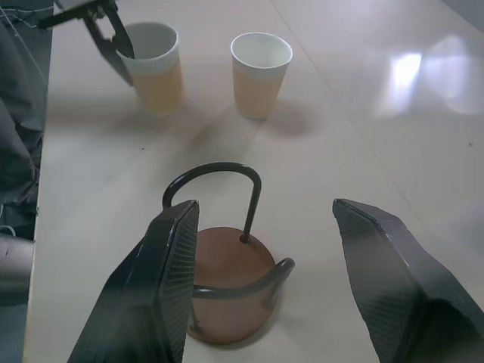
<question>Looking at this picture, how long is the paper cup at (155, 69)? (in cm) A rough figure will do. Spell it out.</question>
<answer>ten centimetres</answer>
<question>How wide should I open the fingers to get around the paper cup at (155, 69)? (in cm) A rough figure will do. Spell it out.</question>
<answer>six centimetres</answer>
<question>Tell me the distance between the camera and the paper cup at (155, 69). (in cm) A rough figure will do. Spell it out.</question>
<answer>thirty-two centimetres</answer>
